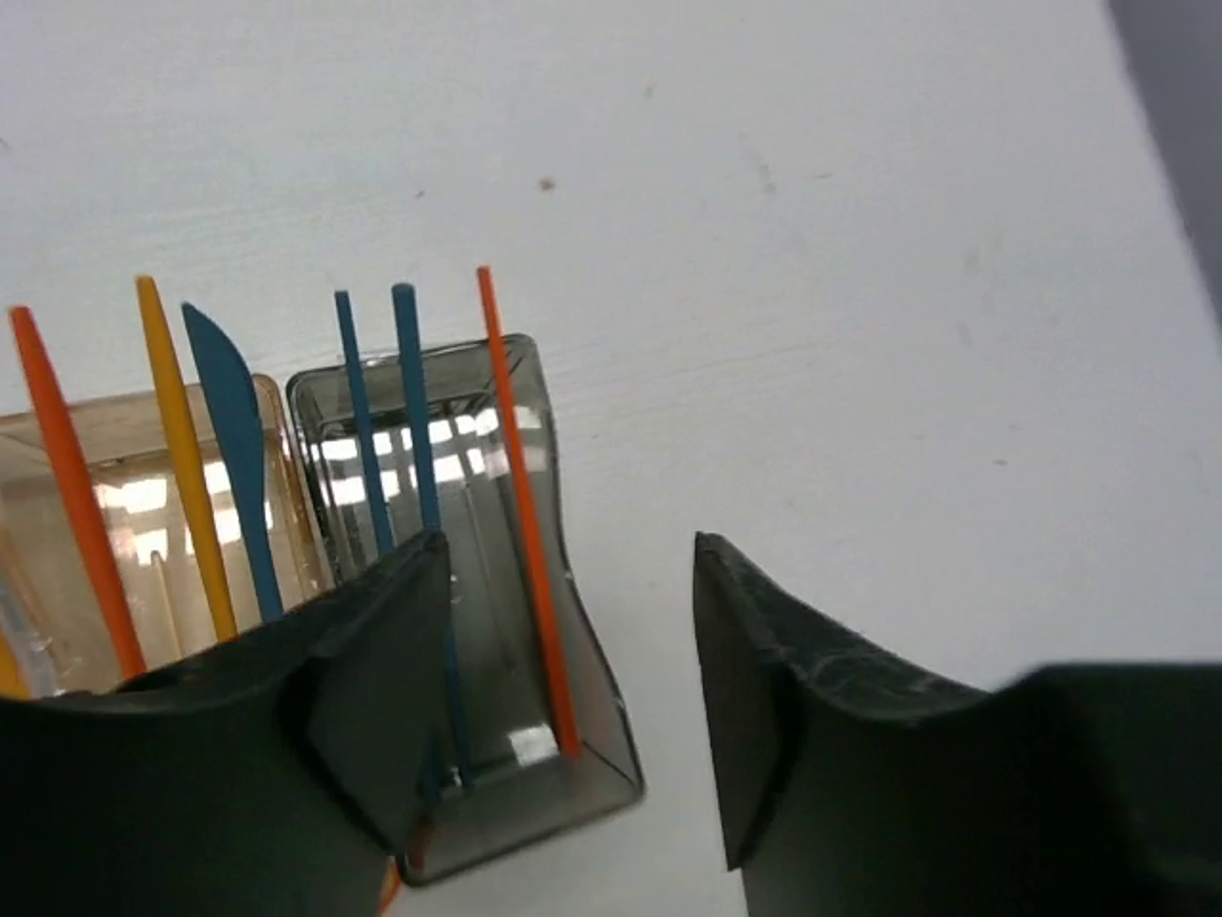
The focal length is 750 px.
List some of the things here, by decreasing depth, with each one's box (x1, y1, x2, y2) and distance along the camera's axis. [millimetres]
clear plastic container: [286, 336, 643, 885], 260 mm
blue plastic stick: [334, 290, 393, 556], 240 mm
blue plastic stick: [391, 283, 474, 785], 237 mm
blue plastic stick: [181, 304, 284, 623], 223 mm
yellow plastic stick: [136, 275, 237, 640], 221 mm
clear plastic container: [0, 376, 328, 693], 220 mm
orange plastic stick: [10, 306, 145, 678], 209 mm

